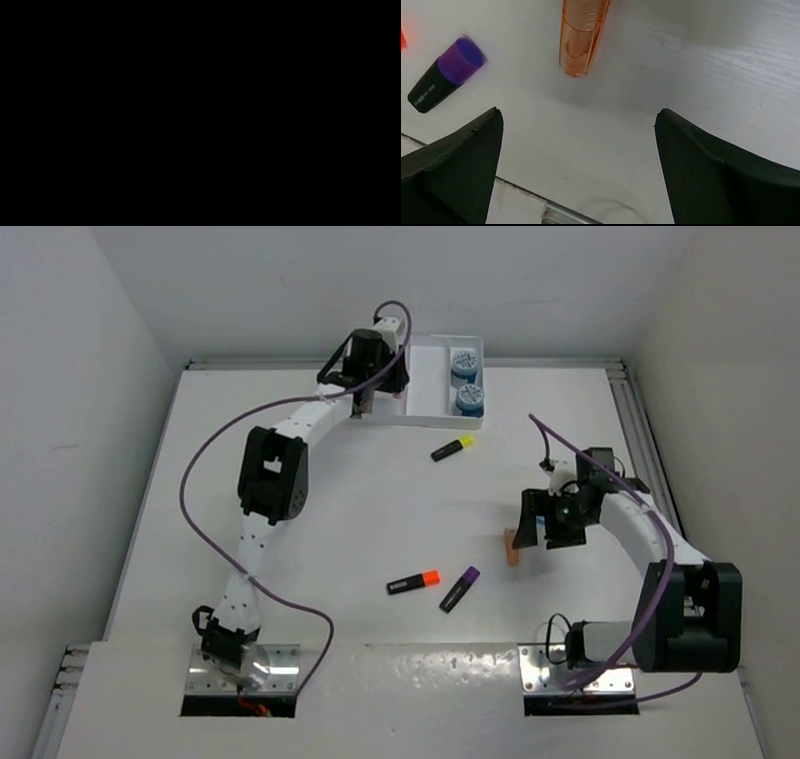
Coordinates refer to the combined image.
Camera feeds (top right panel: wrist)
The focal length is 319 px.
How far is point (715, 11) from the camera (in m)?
0.161
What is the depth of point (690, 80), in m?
0.184
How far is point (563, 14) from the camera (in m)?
0.184
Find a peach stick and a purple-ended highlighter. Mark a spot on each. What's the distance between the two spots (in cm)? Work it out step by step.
Peach stick: pixel (589, 4), depth ≈ 17.2 cm
Purple-ended highlighter: pixel (446, 75), depth ≈ 23.9 cm
Offset across the image ≈ 11.4 cm
Depth offset = 23.9 − 17.2 = 6.7 cm
Total distance = √(offset across the image² + depth offset²) = √(11.4² + 6.7²) = 13.2 cm
